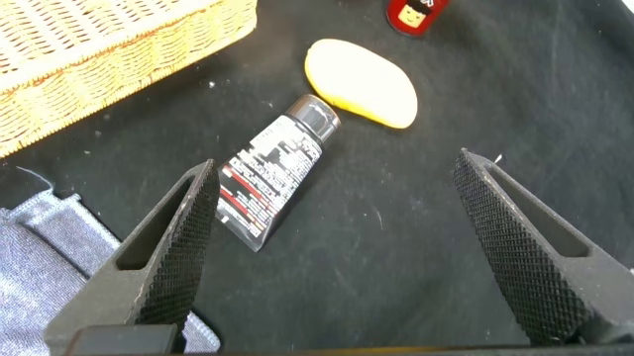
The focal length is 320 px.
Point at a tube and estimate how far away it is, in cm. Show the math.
Location: (272, 179)
Endpoints: (228, 226), (312, 96)
Apparent size = sqrt((312 - 228)^2 + (226 - 96)^2) = 155 px
Real size: about 13.0 cm
Depth = focal length * real size / apparent size = 320 * 13.0 / 155 = 26.8 cm
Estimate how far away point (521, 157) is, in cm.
37.4
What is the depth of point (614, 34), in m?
0.52
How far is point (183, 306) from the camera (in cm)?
8.5
